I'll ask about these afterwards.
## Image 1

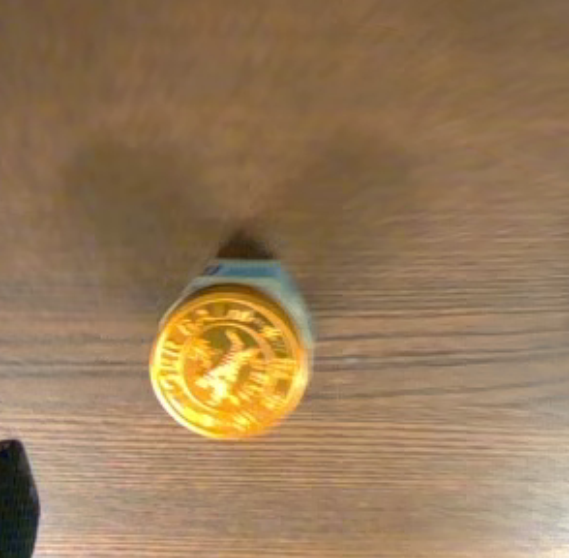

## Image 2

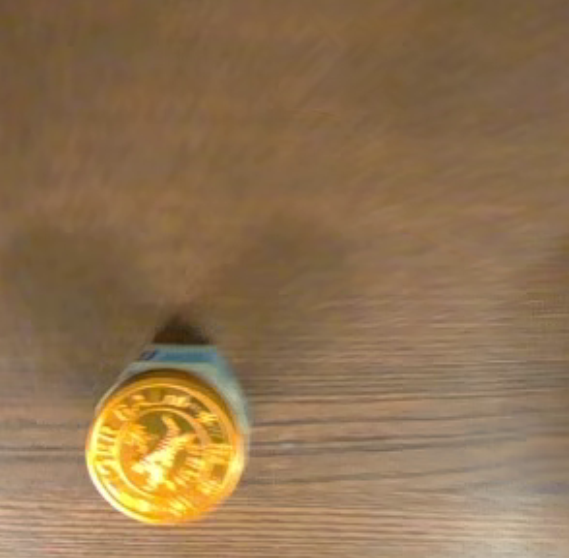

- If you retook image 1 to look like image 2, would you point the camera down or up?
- up
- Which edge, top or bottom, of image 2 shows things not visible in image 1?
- top
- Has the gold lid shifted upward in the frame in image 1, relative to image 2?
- yes
